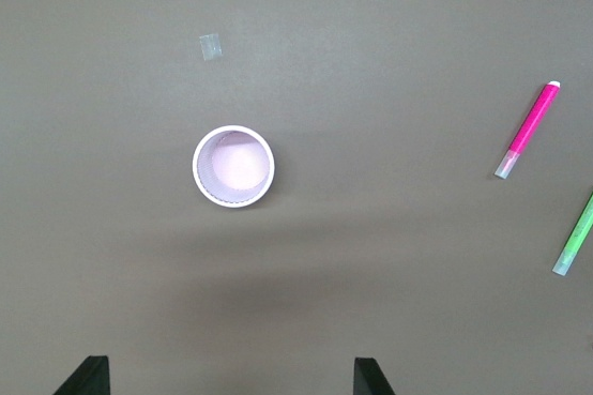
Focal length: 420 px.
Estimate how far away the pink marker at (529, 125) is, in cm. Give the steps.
Actual span ~ 13.2 cm
Edges: (500, 176), (556, 81)
Span in the image = sqrt((556 - 500)**2 + (176 - 81)**2) = 110 px
Depth = focal length * actual span / span in the image = 420 * 13.2 / 110 = 50.4 cm
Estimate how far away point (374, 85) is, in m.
0.527
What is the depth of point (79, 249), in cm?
58.4
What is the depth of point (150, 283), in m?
0.589
